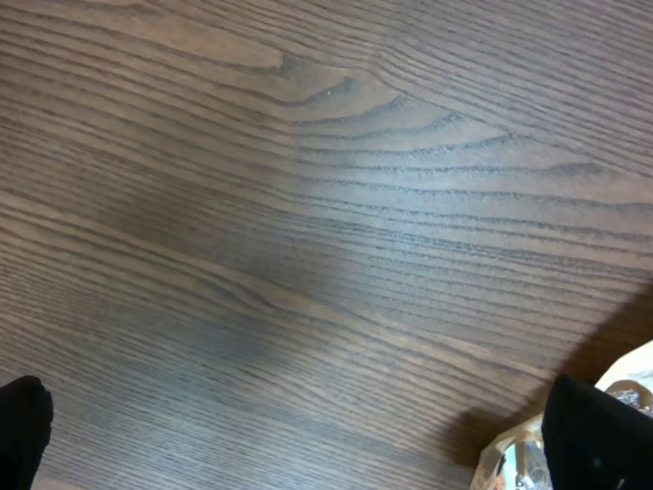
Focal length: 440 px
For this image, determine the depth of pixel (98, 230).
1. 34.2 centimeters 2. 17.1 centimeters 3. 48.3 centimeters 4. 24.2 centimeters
4
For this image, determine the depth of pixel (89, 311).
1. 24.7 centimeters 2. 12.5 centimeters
1
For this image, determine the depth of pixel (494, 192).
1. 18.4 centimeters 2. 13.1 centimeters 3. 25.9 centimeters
3
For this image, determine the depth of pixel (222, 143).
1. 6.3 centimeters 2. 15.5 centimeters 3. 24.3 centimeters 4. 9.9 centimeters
3
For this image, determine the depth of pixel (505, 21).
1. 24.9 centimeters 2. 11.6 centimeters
1
